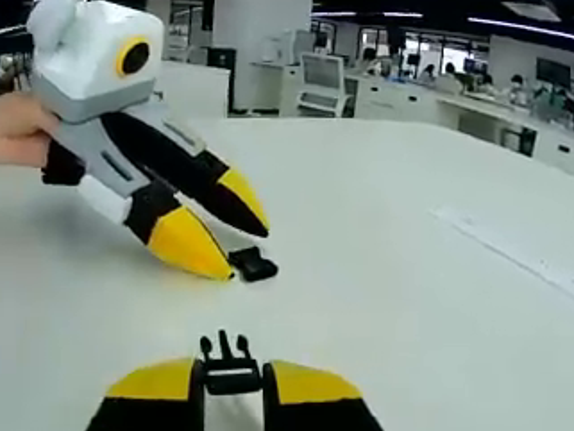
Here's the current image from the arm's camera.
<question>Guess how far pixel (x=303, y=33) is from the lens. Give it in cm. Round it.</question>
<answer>Around 390 cm</answer>
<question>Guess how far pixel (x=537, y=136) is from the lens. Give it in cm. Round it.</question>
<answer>Around 186 cm</answer>
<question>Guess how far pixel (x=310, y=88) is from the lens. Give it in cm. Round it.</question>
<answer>Around 342 cm</answer>
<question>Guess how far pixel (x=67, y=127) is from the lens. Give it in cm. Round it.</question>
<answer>Around 19 cm</answer>
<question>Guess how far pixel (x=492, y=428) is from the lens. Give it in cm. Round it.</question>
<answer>Around 13 cm</answer>
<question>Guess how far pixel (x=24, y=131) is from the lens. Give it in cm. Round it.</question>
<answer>Around 20 cm</answer>
